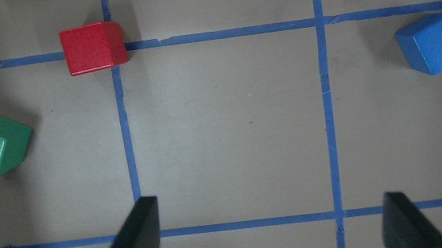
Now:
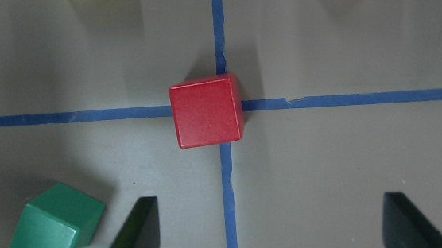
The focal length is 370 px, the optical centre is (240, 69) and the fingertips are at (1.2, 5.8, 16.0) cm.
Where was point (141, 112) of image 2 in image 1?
[51, 57]
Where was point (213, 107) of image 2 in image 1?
[91, 43]
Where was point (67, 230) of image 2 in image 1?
out of view
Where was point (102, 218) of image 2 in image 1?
[31, 139]
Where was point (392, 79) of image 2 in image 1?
[234, 19]
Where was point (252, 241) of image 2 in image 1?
[143, 146]
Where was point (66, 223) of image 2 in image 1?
out of view
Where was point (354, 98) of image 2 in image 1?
[207, 35]
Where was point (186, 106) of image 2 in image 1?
[72, 44]
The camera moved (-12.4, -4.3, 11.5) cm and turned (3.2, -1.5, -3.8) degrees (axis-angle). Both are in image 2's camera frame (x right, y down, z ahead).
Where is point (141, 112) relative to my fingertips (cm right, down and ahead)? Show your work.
In image 1: (51, 57)
Lens distortion: small
Without the rotation = (51, 57) rotated by (-3.2, 1.5, 3.8) degrees = (64, 66)
Parallax in x = 64 − 141 = -77 px
Pixels from centre = 64 − 240 = -176 px
Depth = (focal length × move right − pixels from centre × move ahead) ÷ parallax = (370 × (-12.4) − (-176) × 11.5) ÷ (-77) = (-4588 − (-2024)) ÷ (-77) = -2564 ÷ (-77) = 33.3 cm
Right of the camera = (x − centre x) × depth ÷ focal length = (141 − 240) × 33.3 ÷ 370 = -8.9 cm
Down from the camera = (y − centre y) × depth ÷ focal length = (112 − 69) × 33.3 ÷ 370 = 3.9 cm
Offset = (right, down, depth) − fingertips = (-8.9, 3.9, 33.3) − (1.2, 5.8, 16.0) = (-10.1, -1.9, 17.3) cm
Between the fingers? no
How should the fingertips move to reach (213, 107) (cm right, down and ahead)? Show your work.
In image 1: (91, 43)
Lens distortion: small
Without the rotation = (91, 43) rotated by (-3.2, 1.5, 3.8) degrees = (104, 54)
Parallax in x = 104 − 213 = -109 px
Pixels from centre = 104 − 240 = -136 px
Depth = (focal length × move right − pixels from centre × move ahead) ÷ parallax = (370 × (-12.4) − (-136) × 11.5) ÷ (-109) = (-4588 − (-1564)) ÷ (-109) = -3024 ÷ (-109) = 27.7 cm
Right of the camera = (x − centre x) × depth ÷ focal length = (213 − 240) × 27.7 ÷ 370 = -2.0 cm
Down from the camera = (y − centre y) × depth ÷ focal length = (107 − 69) × 27.7 ÷ 370 = 2.8 cm
Offset = (right, down, depth) − fingertips = (-2.0, 2.8, 27.7) − (1.2, 5.8, 16.0) = (-3.2, -3.0, 11.7) cm
Between the fingers? no
